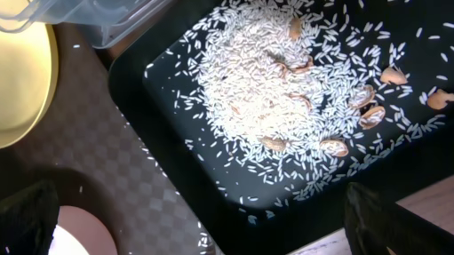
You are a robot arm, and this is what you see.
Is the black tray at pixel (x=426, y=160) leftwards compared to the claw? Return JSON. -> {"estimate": false}
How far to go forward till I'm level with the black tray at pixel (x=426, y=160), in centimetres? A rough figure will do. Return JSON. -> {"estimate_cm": 8}
